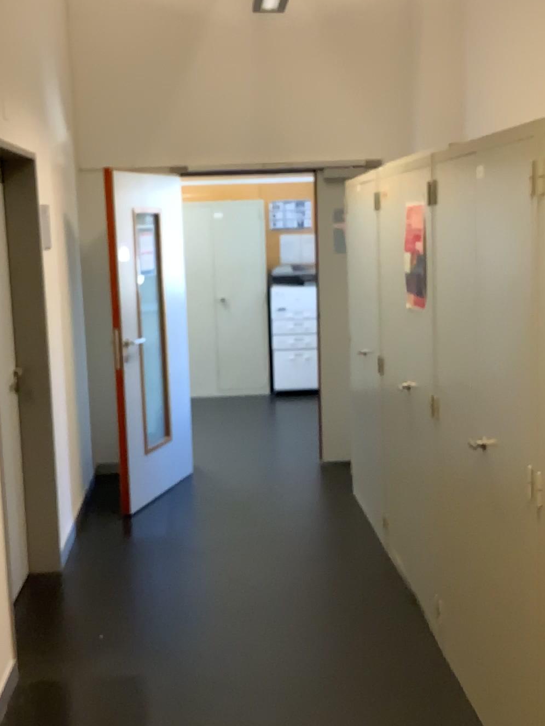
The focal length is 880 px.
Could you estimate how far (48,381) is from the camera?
4530mm

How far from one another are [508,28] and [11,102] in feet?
8.59

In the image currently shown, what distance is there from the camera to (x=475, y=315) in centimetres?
277

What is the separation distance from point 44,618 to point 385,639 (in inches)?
57.0

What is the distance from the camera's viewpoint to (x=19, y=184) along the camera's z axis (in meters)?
4.07

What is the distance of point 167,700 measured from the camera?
313cm

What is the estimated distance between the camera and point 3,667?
3.13 metres

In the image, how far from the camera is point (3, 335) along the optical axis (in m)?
3.79

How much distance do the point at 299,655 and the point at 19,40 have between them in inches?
113

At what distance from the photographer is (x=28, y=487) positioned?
4160 millimetres

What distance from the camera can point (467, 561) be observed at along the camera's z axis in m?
3.01

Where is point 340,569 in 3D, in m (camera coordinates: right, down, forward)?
(0.32, 0.99, 4.28)

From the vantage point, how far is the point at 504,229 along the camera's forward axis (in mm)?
2431

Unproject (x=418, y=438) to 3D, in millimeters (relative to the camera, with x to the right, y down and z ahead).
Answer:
(600, 311, 3662)

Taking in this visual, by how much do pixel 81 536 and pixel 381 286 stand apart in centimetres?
215

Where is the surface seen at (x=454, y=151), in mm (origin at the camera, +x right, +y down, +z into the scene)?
(598, -695, 2878)
